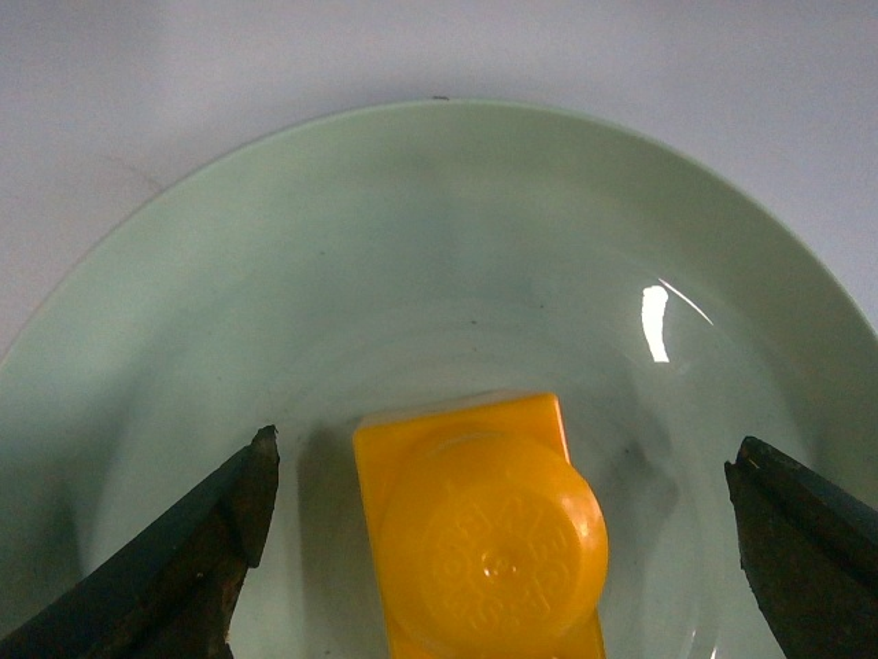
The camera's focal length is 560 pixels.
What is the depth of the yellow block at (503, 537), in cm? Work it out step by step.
Real span ≈ 3.4 cm
Opposite edges: (373, 560), (604, 520)
Span in the image = √((604 − 373)² + (560 − 520)²) = 234 px
Depth = focal length × real span ÷ span in the image = 560 × 3.4 ÷ 234 = 8.1 cm
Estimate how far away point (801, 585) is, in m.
0.08
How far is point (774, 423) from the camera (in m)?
0.12
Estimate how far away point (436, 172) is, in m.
0.11
